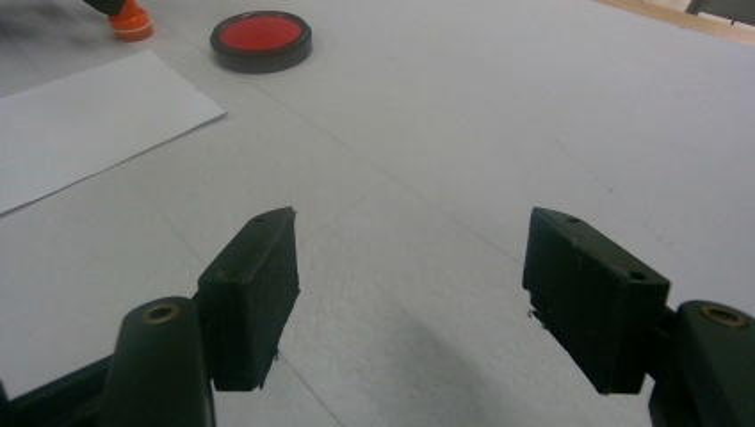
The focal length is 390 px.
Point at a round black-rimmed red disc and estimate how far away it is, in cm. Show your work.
Position in the image: (260, 40)
Opposite edges: (211, 41), (310, 41)
Size in pixels = 310 - 211 = 99 px
True size: about 6.6 cm
Distance = focal length * true size / size in pixels = 390 * 6.6 / 99 = 26.0 cm
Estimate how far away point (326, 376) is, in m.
0.129
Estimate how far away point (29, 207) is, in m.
0.175
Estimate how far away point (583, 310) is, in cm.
7.7
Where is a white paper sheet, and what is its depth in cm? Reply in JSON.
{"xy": [79, 123], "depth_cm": 21.6}
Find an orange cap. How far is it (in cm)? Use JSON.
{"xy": [129, 22], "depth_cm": 27.3}
